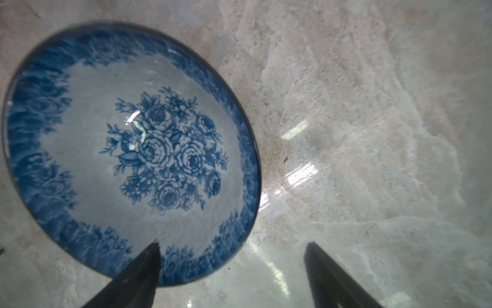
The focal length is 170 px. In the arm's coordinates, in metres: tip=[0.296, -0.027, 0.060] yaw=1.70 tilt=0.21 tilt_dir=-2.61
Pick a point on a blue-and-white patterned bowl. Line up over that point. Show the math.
Blue-and-white patterned bowl: pixel (132, 153)
Going straight down, the gripper lands at: (230, 253)
Error right in the image ~ -0.075 m
Error up in the image ~ 0.041 m
Image right, in the arm's axes = (cos(yaw), sin(yaw)) = (cos(1.70), sin(1.70)) = (-0.129, 0.992)
Image up, in the arm's axes = (-sin(yaw), cos(yaw)) = (-0.992, -0.129)
Move = error right * image right + error up * image up = -0.075 * (-0.129, 0.992) + 0.041 * (-0.992, -0.129) = (-0.031, -0.080) m
New position = tip + move = (0.296, -0.027) + (-0.031, -0.080) = (0.265, -0.107) m
Length of the move = sqrt((-0.031)**2 + (-0.080)**2) = 0.086 m
Lined up to begin with (within 0.02 m)? 0.086 >= 0.02, so no
